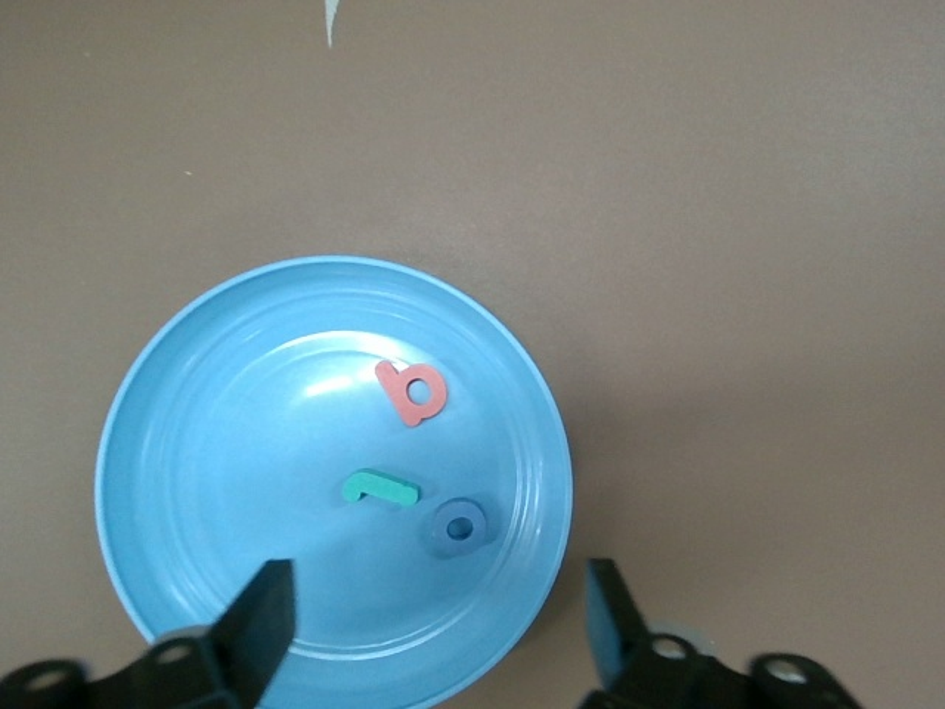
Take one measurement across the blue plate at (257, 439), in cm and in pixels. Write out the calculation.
Real span ≈ 19.5 cm
Edge pixels: (96, 483), (570, 483)
Span in the image = 570 - 96 = 474 px
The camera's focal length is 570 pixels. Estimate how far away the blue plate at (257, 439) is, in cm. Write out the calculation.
Depth = focal length × real span / span in the image = 570 × 19.5 / 474 = 23.4 cm
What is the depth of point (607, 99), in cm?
26.6
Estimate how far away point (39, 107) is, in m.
0.257
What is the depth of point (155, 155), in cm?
25.9
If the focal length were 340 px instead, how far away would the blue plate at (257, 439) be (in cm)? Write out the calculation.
Depth = focal length × real span / span in the image = 340 × 19.5 / 474 = 14.0 cm
